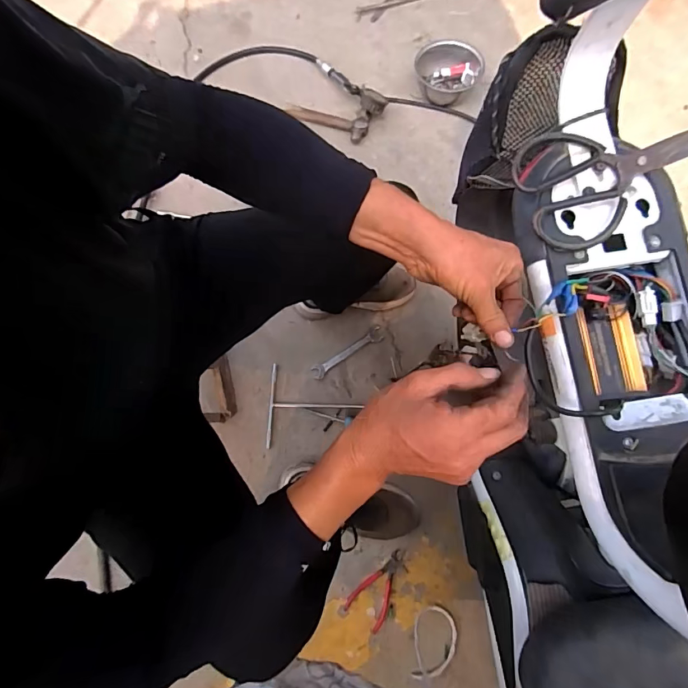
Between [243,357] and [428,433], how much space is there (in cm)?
77.5

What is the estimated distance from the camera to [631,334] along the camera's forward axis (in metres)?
0.447

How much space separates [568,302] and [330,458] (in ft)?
0.882

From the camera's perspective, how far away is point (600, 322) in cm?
44.7

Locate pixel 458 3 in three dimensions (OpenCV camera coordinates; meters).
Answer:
(0.356, -1.053, 1.337)

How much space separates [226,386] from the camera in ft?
3.169

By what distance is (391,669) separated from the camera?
2.649 ft

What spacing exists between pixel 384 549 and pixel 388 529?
0.236ft

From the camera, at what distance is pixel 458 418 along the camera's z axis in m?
0.286

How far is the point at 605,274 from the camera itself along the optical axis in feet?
1.449

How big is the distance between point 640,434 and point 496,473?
23.9cm

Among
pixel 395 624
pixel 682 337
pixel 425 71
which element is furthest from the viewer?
pixel 425 71

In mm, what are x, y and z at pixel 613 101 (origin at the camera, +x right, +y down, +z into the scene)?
(297, -266, 470)

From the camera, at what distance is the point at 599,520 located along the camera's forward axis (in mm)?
387

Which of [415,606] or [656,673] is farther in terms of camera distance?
[415,606]

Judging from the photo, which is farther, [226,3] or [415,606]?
[226,3]

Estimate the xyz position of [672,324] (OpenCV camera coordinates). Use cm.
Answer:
(33.7, -2.0, 43.3)

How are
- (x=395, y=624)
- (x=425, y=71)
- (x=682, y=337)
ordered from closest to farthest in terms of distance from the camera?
1. (x=682, y=337)
2. (x=395, y=624)
3. (x=425, y=71)

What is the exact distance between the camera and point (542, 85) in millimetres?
516

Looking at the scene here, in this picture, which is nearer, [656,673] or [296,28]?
[656,673]

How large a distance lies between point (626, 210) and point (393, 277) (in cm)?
56.6

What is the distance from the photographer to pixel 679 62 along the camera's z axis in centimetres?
121.8

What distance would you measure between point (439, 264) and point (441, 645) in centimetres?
78.9
